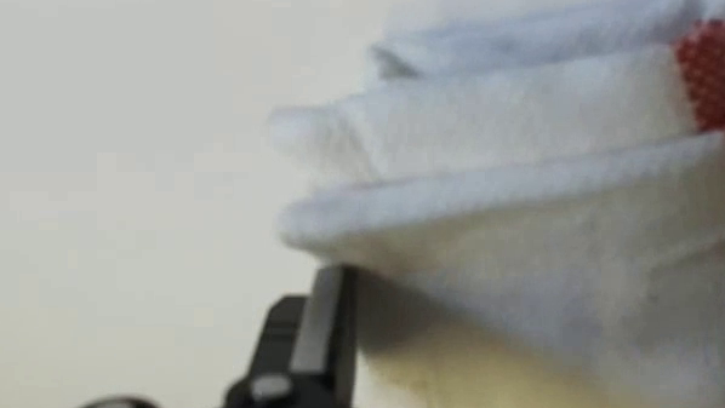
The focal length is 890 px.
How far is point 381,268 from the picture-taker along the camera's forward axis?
15.8cm

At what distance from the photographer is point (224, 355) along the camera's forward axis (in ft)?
0.900

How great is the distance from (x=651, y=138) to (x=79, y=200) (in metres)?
0.196

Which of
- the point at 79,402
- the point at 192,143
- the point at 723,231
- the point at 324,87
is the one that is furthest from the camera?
the point at 79,402

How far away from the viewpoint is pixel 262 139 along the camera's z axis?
0.224 meters

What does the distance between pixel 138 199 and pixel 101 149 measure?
1.8 centimetres

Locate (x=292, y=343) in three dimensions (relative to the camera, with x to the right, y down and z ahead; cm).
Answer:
(-1.0, 2.1, 13.6)

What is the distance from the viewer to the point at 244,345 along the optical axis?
0.267 meters

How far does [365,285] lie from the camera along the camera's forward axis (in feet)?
0.529

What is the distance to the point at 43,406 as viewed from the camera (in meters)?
0.352

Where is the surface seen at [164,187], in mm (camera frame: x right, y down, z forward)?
(-55, -5, 254)

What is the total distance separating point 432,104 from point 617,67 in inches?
1.21

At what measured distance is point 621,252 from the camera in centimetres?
13.9

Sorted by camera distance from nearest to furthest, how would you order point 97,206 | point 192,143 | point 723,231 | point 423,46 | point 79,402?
point 723,231
point 423,46
point 192,143
point 97,206
point 79,402

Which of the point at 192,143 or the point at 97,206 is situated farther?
the point at 97,206

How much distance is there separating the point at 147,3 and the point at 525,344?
13.3 cm

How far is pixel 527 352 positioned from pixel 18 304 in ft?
0.757

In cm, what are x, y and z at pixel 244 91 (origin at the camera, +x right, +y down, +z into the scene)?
(-2.9, -2.8, 22.0)

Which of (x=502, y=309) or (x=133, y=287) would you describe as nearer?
(x=502, y=309)

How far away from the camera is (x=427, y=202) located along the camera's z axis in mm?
147

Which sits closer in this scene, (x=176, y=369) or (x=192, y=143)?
(x=192, y=143)

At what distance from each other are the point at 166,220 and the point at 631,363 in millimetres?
154

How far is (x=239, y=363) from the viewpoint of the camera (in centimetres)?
27.3
